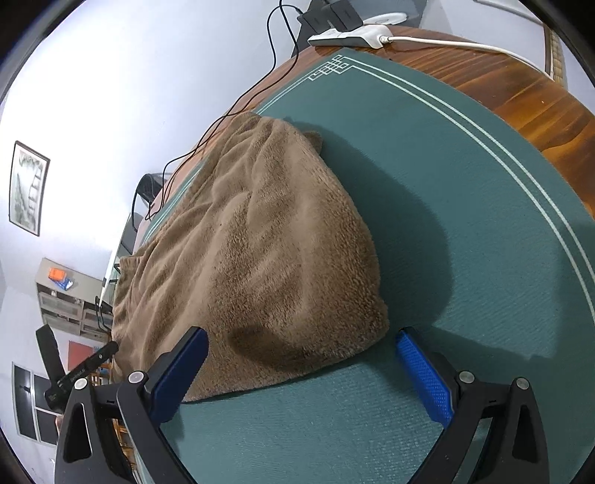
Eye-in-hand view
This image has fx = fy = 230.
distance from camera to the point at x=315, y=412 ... 0.12 m
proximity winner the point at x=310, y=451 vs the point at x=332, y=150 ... the point at x=310, y=451
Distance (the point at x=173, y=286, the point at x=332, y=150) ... 0.20 m
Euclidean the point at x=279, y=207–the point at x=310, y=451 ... 0.16 m
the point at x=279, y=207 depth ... 0.14 m
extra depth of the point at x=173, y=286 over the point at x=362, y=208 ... 0.03 m
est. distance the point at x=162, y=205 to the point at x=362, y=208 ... 0.58 m
